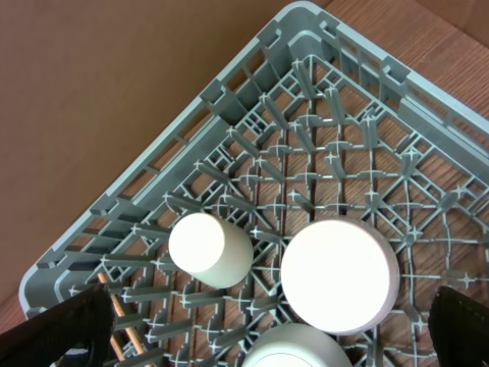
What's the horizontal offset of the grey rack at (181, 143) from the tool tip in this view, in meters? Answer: 0.112 metres left
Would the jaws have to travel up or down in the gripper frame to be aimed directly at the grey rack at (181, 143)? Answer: down
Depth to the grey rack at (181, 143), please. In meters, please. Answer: 0.411 metres
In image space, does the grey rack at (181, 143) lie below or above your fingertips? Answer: above
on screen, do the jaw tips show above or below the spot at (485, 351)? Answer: above
